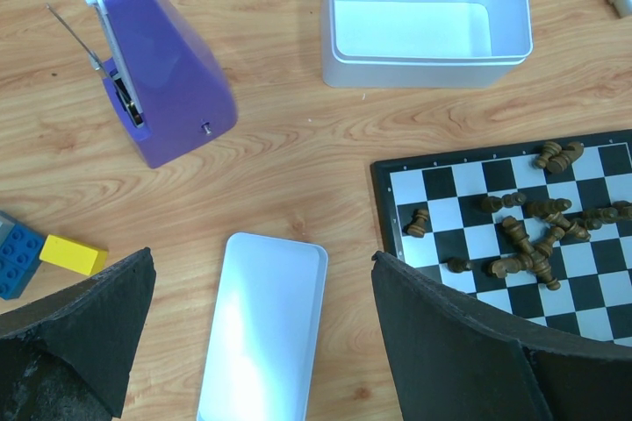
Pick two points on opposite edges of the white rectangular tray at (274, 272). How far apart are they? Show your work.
True span ≈ 10.0 cm
Opposite edges: (213, 325), (315, 341)
Apparent span = √((315 - 213)² + (341 - 325)²) = 103 px
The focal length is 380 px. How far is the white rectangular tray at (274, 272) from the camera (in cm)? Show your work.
Depth = focal length × true span / apparent span = 380 × 10.0 / 103 = 36.9 cm
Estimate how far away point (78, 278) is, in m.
0.372
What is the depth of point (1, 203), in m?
0.378
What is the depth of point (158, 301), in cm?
37.2
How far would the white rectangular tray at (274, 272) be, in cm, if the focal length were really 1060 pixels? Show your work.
Depth = focal length × true span / apparent span = 1060 × 10.0 / 103 = 102.9 cm
